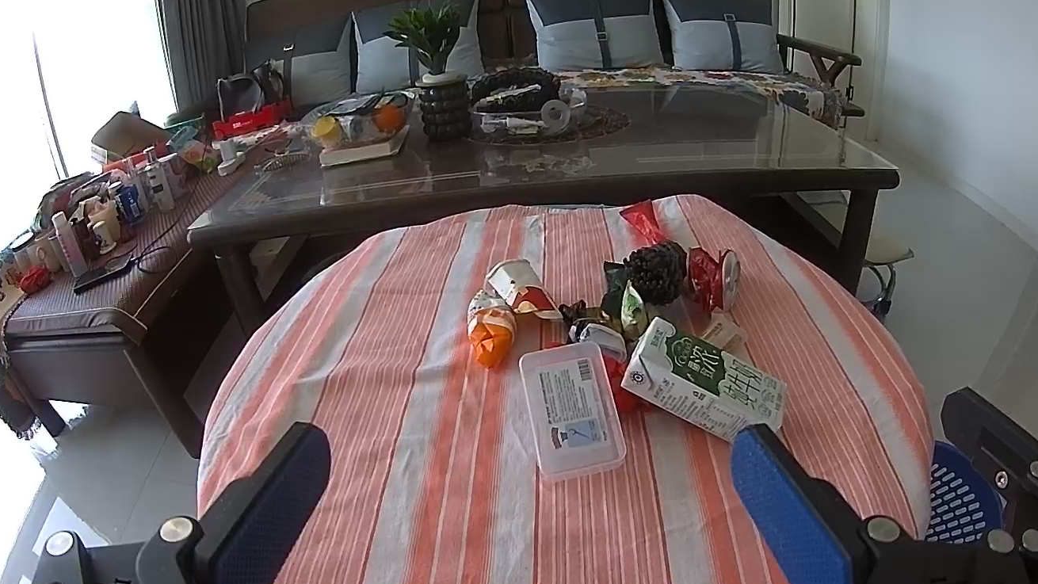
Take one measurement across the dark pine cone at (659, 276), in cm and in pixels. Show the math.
Actual size ~ 5.2 cm
Opposite edges: (652, 245), (666, 303)
Size in pixels = sqrt((666 - 652)**2 + (303 - 245)**2) = 60 px
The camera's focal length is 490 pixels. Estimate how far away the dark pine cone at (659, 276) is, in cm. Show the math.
Distance from the camera = focal length * actual size / size in pixels = 490 * 5.2 / 60 = 42.5 cm
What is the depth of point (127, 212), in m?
0.904
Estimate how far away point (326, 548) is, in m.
0.269
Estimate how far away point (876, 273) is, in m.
1.108
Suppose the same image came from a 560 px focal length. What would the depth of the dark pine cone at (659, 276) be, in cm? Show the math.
Distance from the camera = focal length * actual size / size in pixels = 560 * 5.2 / 60 = 48.5 cm
